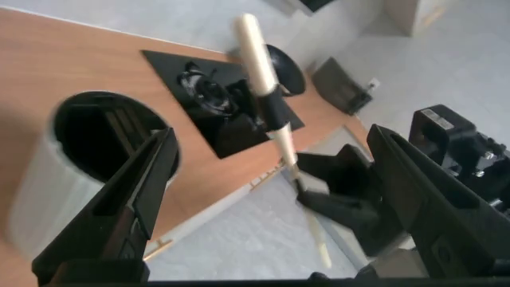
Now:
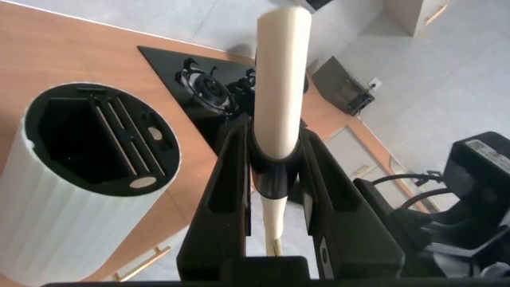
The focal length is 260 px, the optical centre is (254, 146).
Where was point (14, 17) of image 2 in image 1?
[27, 25]
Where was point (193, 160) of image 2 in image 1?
[194, 160]
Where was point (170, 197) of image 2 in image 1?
[171, 194]
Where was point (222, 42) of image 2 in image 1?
[222, 44]
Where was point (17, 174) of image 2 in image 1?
[41, 172]
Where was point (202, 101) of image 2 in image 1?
[202, 103]
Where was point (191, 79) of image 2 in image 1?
[192, 81]
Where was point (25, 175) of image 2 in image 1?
[49, 173]
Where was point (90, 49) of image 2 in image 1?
[97, 54]
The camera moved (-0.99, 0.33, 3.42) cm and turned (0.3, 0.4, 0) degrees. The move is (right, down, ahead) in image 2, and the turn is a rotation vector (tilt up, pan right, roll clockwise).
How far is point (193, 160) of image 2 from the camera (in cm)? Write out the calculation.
Match in image 1: (194, 160)
Lens distortion: small
Without the rotation = (194, 160) rotated by (-0.3, -0.4, 0) degrees = (192, 161)
Parallax in x = 192 - 193 = -1 px, too small to triangulate
Depth by eye ≈ 61.4 cm
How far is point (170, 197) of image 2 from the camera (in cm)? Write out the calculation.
Match in image 1: (171, 194)
Lens distortion: small
Without the rotation = (171, 194) rotated by (-0.3, -0.4, 0) degrees = (169, 196)
Parallax in x = 169 - 170 = -1 px, too small to triangulate
Depth by eye ≈ 50.3 cm
